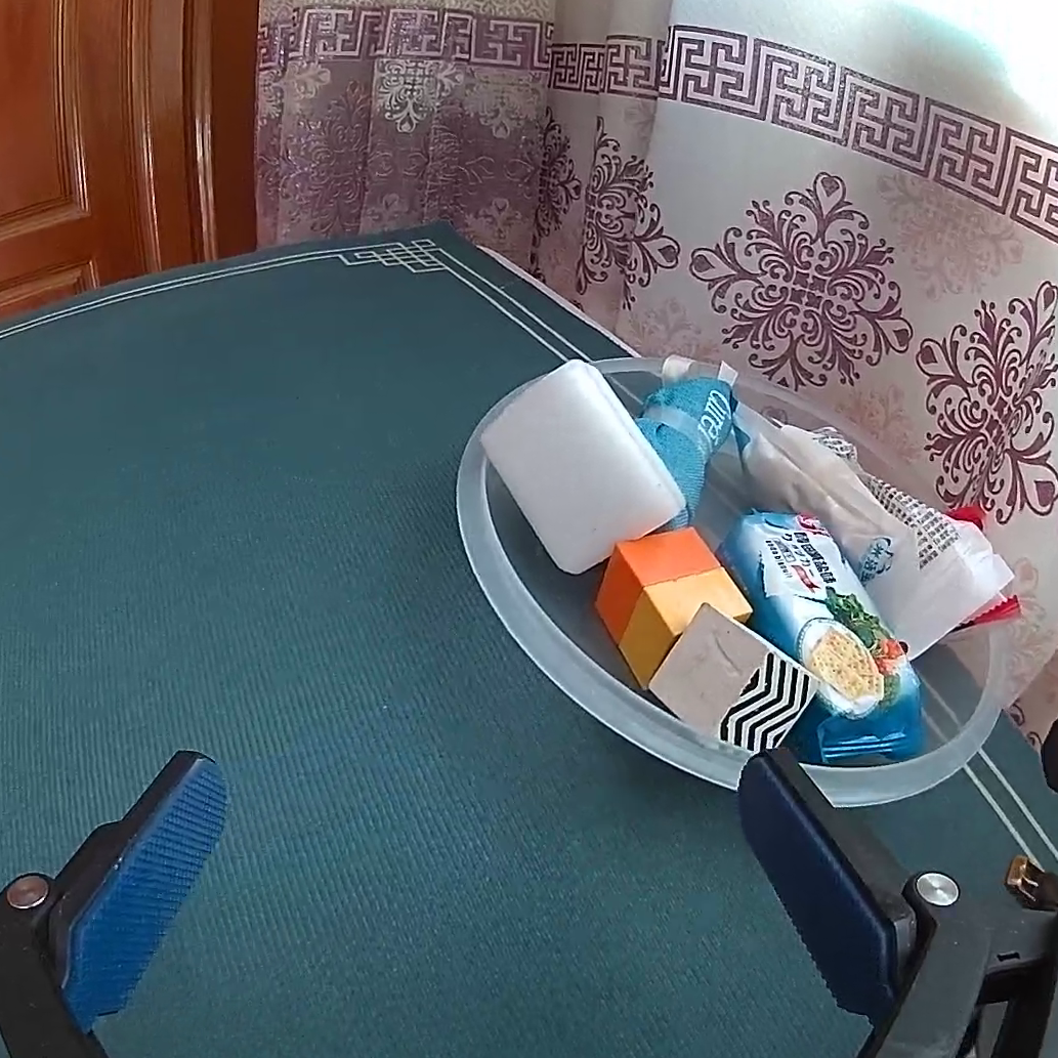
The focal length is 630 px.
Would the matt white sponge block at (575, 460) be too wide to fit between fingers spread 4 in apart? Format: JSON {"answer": false}
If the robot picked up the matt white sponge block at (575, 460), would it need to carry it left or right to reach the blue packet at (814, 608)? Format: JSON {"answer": "right"}
